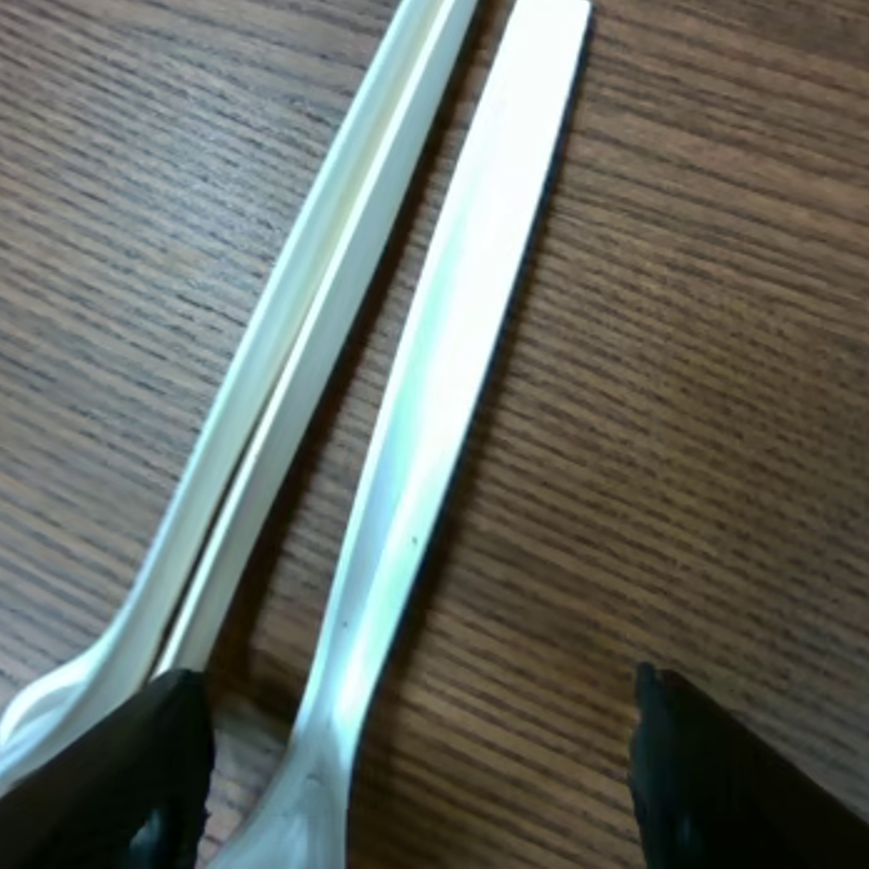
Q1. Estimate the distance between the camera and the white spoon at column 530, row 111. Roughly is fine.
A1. Along the camera's viewing axis, the white spoon at column 530, row 111 is 4 in out.

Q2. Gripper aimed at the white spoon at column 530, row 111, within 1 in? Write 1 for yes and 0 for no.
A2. 0

